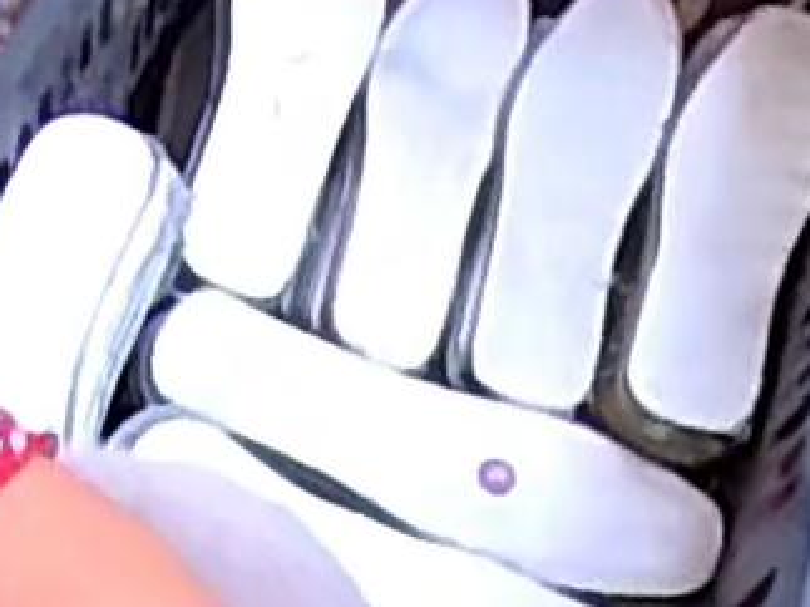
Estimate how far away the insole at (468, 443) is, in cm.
75.7
